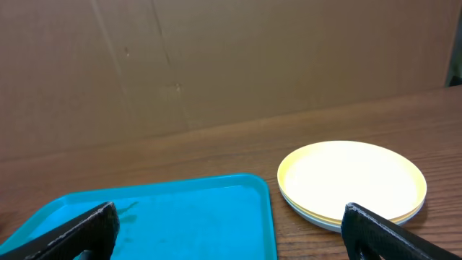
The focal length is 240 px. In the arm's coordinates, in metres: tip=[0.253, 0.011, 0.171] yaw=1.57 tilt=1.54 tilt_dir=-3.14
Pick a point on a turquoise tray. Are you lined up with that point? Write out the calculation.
Turquoise tray: pixel (198, 219)
Spot straight below the gripper: below the image
Offset right in the image ~ -0.084 m
Offset up in the image ~ 0.179 m
Image right, in the arm's axes = (cos(yaw), sin(yaw)) = (cos(1.57), sin(1.57)) = (0.001, 1.000)
Image up, in the arm's axes = (-sin(yaw), cos(yaw)) = (-1.000, 0.001)
Move = offset right * image right + offset up * image up = -0.084 * (0.001, 1.000) + 0.179 * (-1.000, 0.001) = (-0.179, -0.084) m
Target = tip + move = (0.253, 0.011) + (-0.179, -0.084) = (0.074, -0.073) m
Distance to move = sqrt((-0.179)**2 + (-0.084)**2) = 0.198 m
Lined up (within 0.02 m)? 0.198 >= 0.02, so no
